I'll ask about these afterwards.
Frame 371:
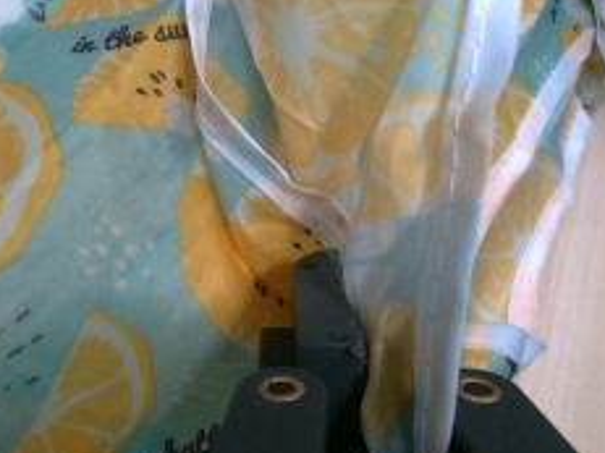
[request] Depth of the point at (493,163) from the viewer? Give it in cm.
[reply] Its depth is about 12.6 centimetres.
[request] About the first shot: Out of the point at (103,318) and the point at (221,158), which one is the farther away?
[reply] The point at (221,158), I'd say.
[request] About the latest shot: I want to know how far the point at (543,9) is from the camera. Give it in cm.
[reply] 16.0 centimetres, roughly.
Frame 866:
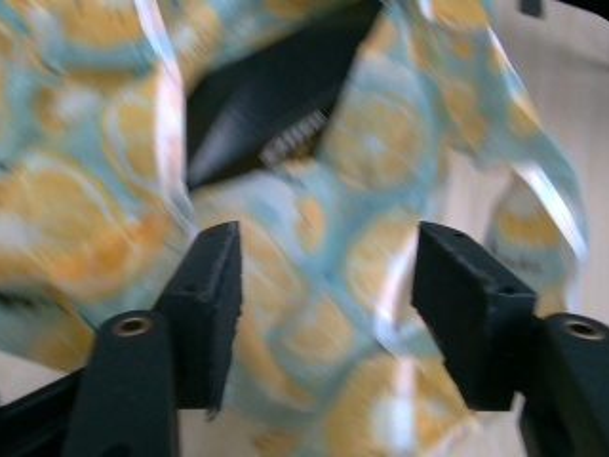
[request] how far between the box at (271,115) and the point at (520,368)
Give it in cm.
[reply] ~15.0 centimetres
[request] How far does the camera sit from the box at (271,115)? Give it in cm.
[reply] It's 19.1 centimetres away.
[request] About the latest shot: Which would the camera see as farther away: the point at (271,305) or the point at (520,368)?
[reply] Probably the point at (271,305).
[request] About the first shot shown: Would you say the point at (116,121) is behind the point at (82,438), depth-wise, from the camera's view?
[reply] Yes
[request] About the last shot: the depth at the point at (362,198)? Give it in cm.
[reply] It's roughly 20.5 centimetres from the lens.
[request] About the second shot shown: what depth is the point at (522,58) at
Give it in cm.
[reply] Somewhere near 32.9 centimetres.
